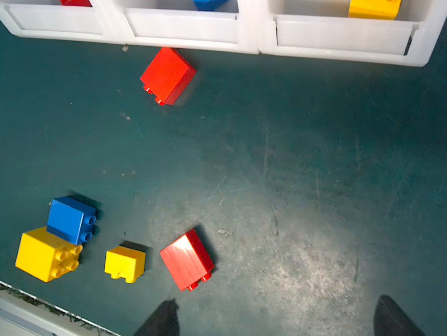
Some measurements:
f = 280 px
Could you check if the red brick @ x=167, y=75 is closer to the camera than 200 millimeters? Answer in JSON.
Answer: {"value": false}
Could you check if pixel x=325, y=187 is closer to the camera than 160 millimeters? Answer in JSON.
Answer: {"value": false}
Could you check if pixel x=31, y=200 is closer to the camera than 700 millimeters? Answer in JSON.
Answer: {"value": true}
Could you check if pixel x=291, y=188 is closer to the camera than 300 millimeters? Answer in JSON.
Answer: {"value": true}
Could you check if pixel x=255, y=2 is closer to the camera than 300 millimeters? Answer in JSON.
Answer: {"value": true}
